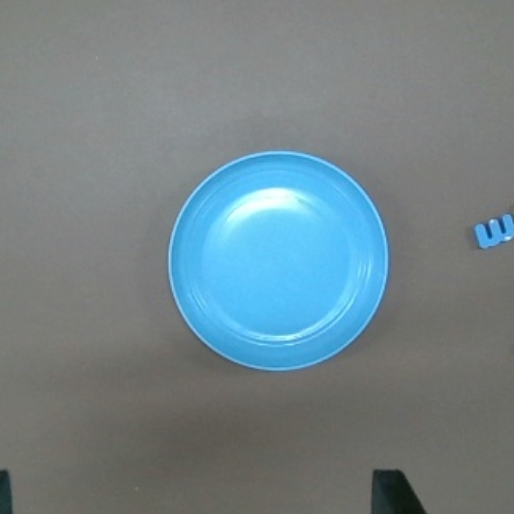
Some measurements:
hand move to the blue plate at <278, 262> (cm; use signs: + is right and down and forward) = [5.2, -1.8, 40.3]
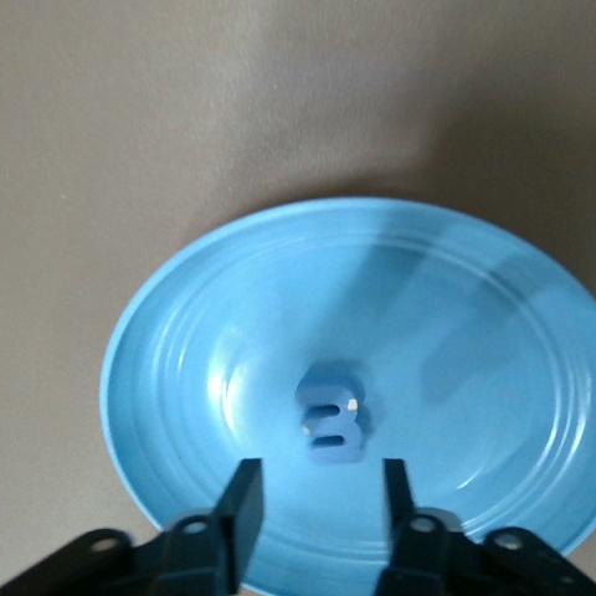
hand move to the blue plate at <150, 312> (cm; use signs: + is right and down and forward) = [-6.1, -5.8, 1.0]
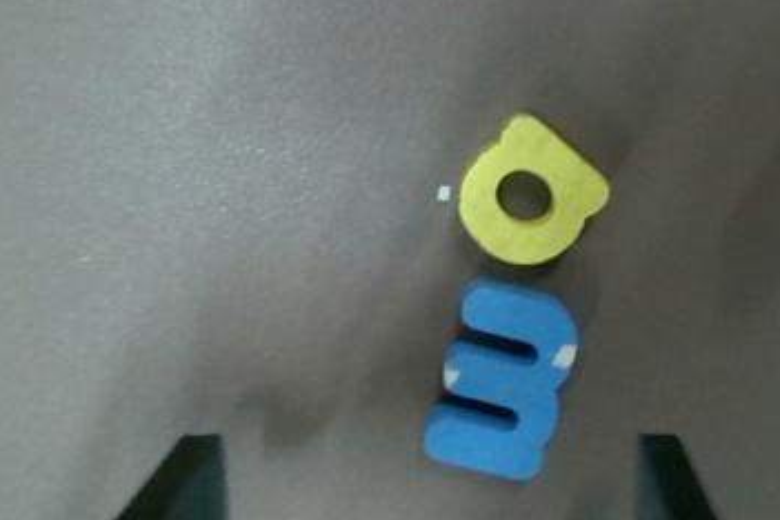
hand move to the yellow round-bowled letter at <532, 192> (cm; positive means right and down and forward) = [2.0, -5.1, 1.2]
